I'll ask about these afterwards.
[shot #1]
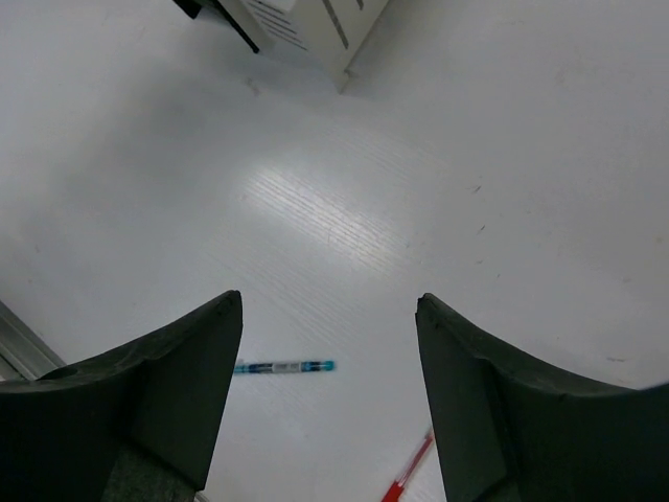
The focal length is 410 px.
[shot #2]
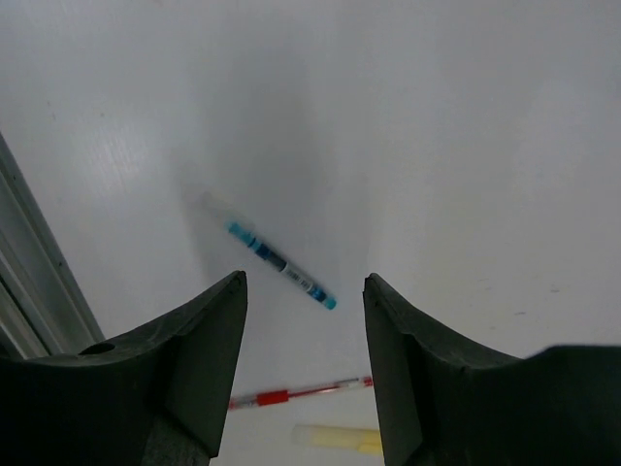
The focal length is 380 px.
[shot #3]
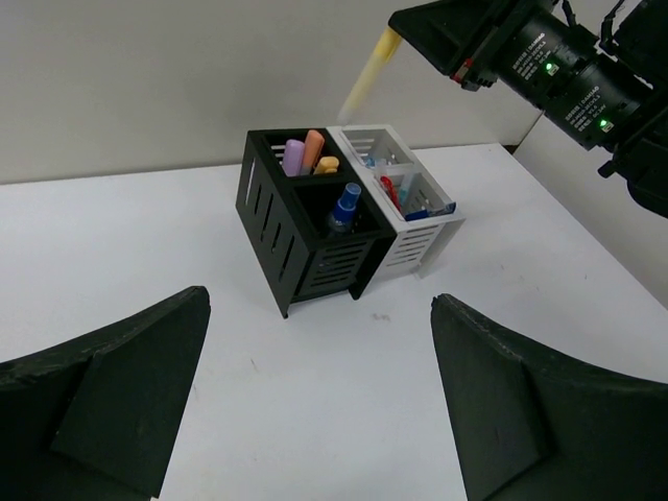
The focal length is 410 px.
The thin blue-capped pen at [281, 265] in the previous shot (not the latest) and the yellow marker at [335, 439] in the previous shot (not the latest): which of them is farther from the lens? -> The yellow marker lies farther out.
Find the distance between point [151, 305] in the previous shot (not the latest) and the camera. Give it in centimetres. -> Approximately 30.4 centimeters.
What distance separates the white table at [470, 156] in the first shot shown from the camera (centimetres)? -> Somewhere near 37.4 centimeters.
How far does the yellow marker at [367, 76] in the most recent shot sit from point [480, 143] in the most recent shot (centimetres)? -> That's roughly 59.5 centimeters.
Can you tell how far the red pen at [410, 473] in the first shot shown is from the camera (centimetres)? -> Estimated at 36.1 centimeters.
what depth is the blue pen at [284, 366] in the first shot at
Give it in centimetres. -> Its depth is about 40.0 centimeters.
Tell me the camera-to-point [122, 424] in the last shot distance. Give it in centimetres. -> Roughly 9.2 centimeters from the viewpoint.
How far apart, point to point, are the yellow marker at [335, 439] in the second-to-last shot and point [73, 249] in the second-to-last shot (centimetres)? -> ~32.1 centimeters
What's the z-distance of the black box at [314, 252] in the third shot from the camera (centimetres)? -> Close to 40.5 centimeters.
